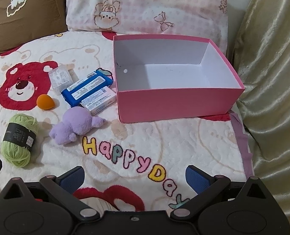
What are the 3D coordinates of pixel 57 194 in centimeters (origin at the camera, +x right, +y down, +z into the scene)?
(-4.3, 3.7, 6.2)

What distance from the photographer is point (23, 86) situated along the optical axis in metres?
0.38

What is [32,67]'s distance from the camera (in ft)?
1.38

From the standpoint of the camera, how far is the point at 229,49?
0.73 meters

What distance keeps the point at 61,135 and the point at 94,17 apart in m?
0.46

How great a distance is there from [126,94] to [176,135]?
5.97 inches

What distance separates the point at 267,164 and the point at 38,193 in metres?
0.77

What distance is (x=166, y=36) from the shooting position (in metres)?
0.38

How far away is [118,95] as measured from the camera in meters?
0.27

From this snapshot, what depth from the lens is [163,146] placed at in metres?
0.33

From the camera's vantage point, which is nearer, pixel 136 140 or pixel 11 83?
pixel 136 140

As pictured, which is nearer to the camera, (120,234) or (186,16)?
(120,234)

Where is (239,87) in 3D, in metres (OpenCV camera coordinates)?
(0.222, -0.075, 0.320)

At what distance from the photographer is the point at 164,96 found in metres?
0.29

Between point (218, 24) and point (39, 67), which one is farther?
point (218, 24)

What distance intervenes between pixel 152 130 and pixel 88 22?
48.6cm

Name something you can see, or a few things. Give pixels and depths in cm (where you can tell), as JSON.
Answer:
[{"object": "pink patterned pillow", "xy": [146, 6], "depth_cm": 46.1}, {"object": "yarn", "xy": [19, 143], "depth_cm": 23.5}, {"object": "empty pink box", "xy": [175, 112], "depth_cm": 34.2}, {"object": "shiny beige curtain", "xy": [274, 90]}]

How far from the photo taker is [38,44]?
48.2 cm
